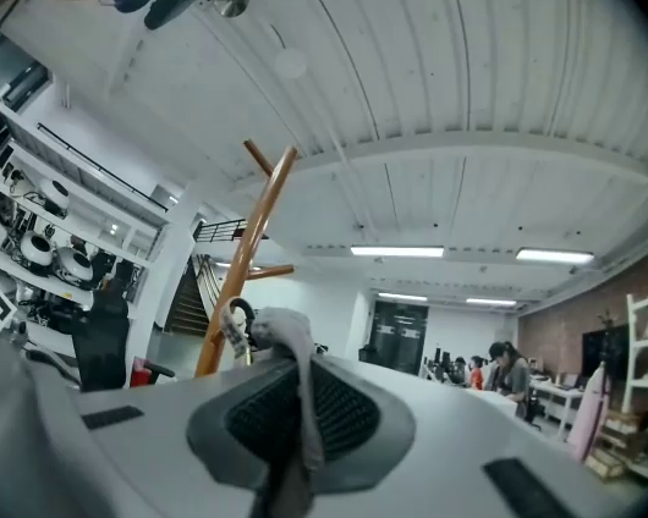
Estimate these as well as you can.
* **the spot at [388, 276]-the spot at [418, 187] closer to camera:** The spot at [418, 187].
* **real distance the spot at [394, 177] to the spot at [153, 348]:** 5.0 metres.
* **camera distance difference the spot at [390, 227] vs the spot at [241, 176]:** 0.5 metres.
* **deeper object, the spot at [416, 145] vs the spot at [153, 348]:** The spot at [153, 348].
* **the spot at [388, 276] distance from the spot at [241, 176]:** 3.7 metres.
